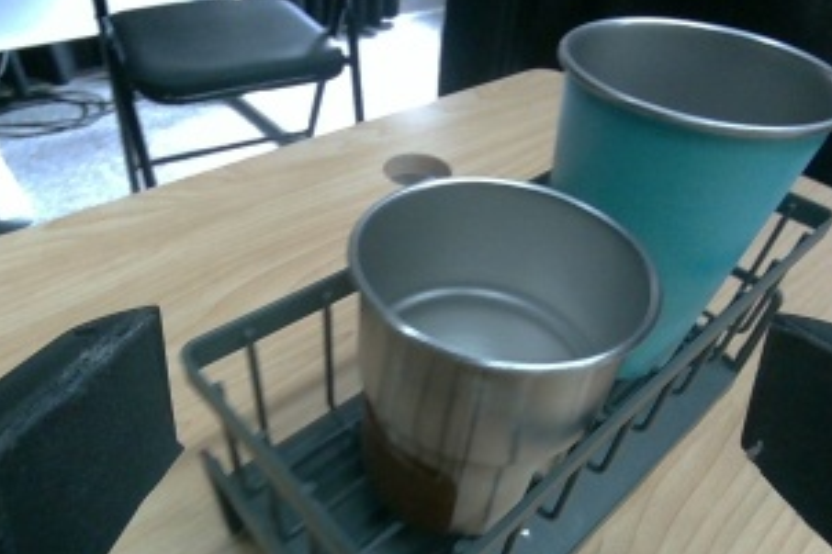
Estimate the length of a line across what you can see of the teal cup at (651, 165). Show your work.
Real size ≈ 7.3 cm
Edges: (563, 99), (750, 239)
Size in the image = sqrt((750 - 563)^2 + (239 - 99)^2) = 234 px
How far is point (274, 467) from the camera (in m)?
0.137
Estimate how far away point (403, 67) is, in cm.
215.9
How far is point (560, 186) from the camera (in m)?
0.199
